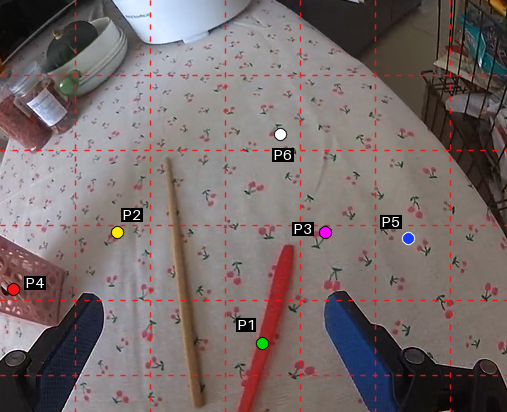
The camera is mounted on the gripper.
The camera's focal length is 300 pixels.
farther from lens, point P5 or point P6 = point P6
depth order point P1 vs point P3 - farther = point P3
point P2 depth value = 27.3cm
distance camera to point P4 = 19.3cm
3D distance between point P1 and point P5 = 13.1cm
